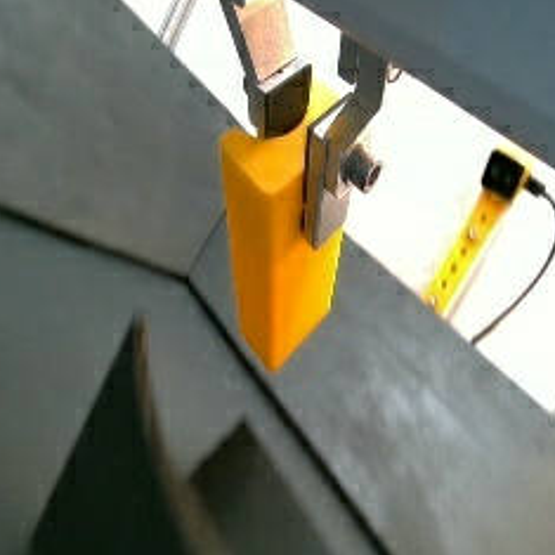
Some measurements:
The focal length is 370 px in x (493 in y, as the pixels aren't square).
I'm checking: the surface at 291,499 further than 30 cm from the camera? Write 1 for yes and 0 for no.

0

Work out how far the surface at 3,291 is from the camera's viewpoint. [cm]

21.9

Determine the additional camera distance of the surface at 93,123 over the surface at 218,397. [cm]

4.5

Give me the range from the camera to the surface at 258,29. [cm]

11.9

